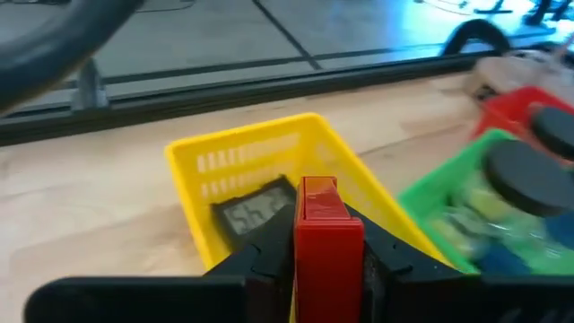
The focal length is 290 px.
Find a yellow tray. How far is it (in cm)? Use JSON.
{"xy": [261, 156], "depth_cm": 21.6}
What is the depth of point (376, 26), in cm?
281.7
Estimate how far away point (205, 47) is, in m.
2.00
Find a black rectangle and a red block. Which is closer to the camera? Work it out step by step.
Black rectangle: pixel (253, 213), depth ≈ 20.4 cm
Red block: pixel (325, 235), depth ≈ 7.0 cm
Depths: 7.0 < 20.4
Closer to the camera: red block
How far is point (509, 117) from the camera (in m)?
0.34
